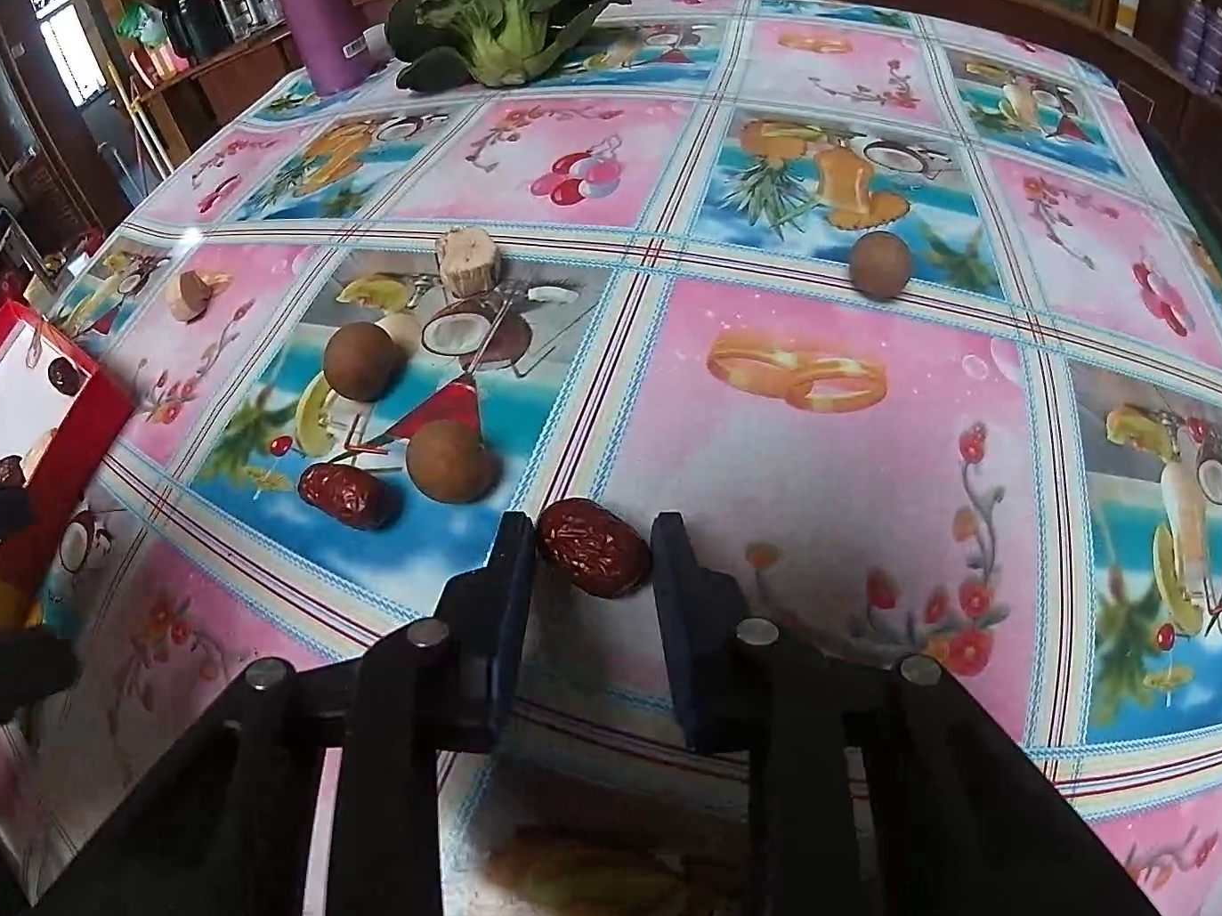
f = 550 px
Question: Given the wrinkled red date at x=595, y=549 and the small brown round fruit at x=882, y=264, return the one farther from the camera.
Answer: the small brown round fruit

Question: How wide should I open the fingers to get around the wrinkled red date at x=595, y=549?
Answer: approx. 0.018 metres

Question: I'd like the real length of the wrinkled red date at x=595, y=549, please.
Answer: approx. 0.027 metres

